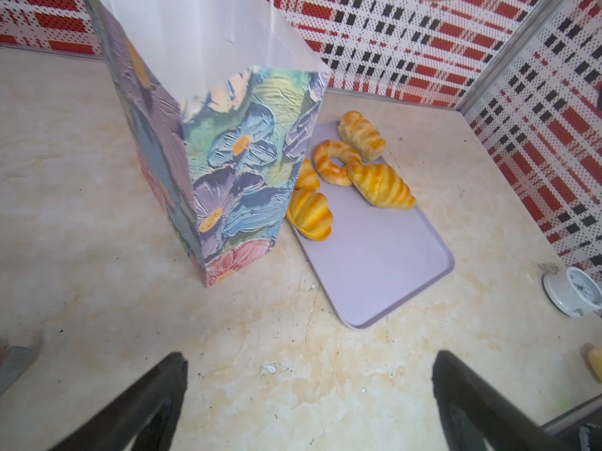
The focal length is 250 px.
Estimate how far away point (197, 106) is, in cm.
13.1
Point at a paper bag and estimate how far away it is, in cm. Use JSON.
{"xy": [240, 175], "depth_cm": 20.2}
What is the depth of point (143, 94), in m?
0.157
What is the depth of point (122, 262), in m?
0.325
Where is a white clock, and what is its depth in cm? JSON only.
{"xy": [575, 290], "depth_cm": 47.2}
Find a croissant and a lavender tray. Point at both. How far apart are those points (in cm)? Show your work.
Croissant: pixel (380, 185), depth ≈ 45.3 cm
Lavender tray: pixel (383, 258), depth ≈ 44.0 cm
Offset in the image plane ≈ 12.1 cm
Depth offset = 45.3 − 44.0 = 1.3 cm
Distance = √(offset in the image plane² + depth offset²) = √(12.1² + 1.3²) = 12.2 cm
